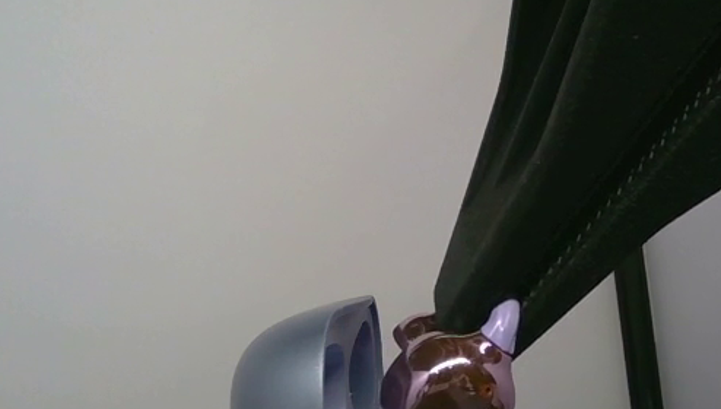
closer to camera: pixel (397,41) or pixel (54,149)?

pixel (54,149)

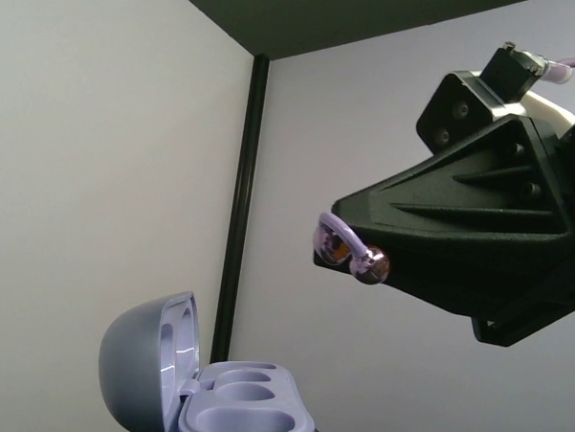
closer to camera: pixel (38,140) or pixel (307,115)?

pixel (38,140)

